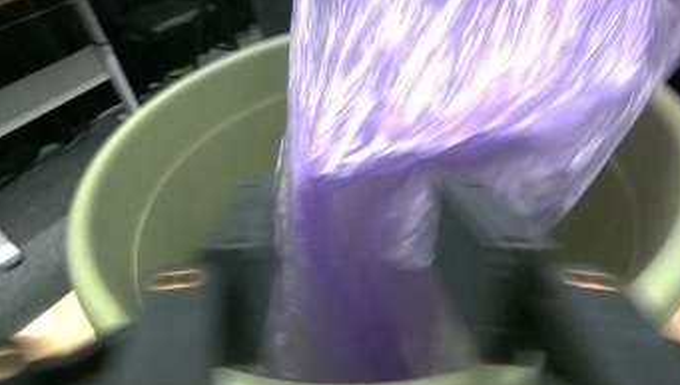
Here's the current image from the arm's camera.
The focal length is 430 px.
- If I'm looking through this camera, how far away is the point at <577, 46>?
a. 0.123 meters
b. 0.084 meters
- a
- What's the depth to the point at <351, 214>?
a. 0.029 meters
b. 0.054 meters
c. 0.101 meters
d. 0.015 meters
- c
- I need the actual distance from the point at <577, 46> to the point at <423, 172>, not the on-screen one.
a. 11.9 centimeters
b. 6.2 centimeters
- b
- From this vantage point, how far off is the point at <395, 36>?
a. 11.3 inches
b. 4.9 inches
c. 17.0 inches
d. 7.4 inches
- b
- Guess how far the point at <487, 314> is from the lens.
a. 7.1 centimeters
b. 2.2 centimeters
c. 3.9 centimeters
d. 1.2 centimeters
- a
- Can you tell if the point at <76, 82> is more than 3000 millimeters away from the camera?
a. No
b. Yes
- a
